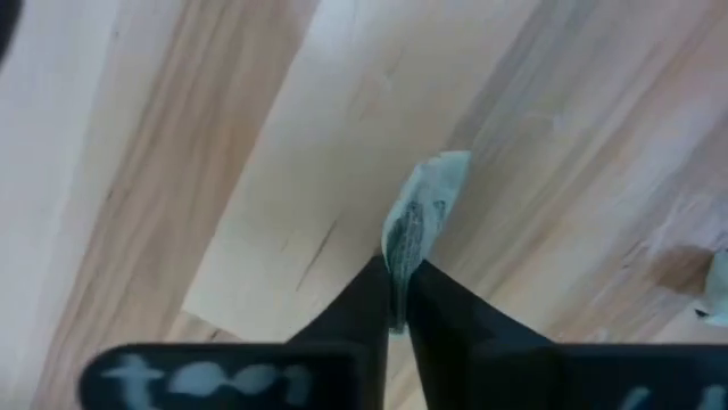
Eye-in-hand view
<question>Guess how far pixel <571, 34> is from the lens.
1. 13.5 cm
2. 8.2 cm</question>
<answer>2</answer>
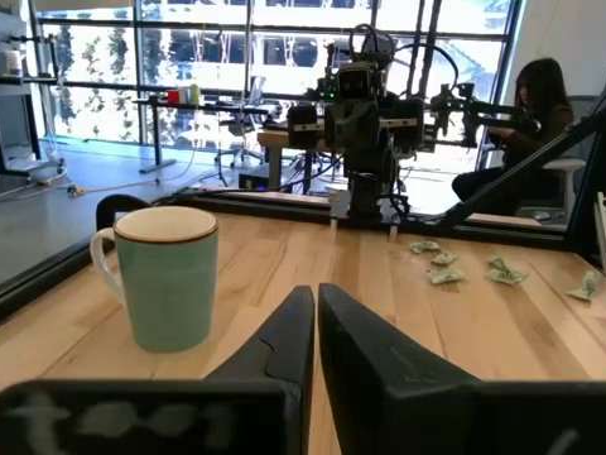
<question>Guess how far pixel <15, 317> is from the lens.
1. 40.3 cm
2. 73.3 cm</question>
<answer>1</answer>
